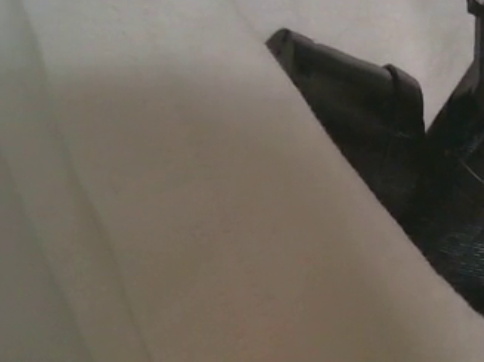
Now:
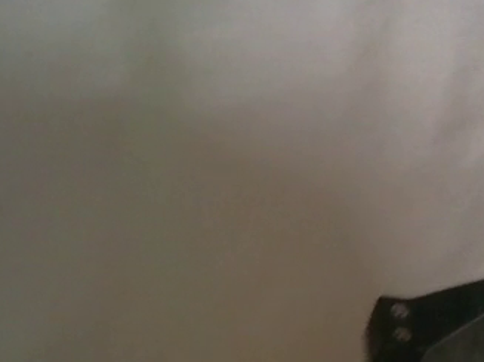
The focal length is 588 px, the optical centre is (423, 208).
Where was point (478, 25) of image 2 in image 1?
out of view
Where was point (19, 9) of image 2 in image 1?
out of view
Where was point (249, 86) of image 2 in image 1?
out of view
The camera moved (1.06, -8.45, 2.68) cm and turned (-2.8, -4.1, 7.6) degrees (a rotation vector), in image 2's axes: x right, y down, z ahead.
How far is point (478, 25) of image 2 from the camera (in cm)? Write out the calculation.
In image 1: out of view, so can't triangulate
Depth by eye ~ 12.7 cm
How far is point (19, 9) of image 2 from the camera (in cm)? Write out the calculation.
In image 1: out of view, so can't triangulate
Depth by eye ~ 10.1 cm
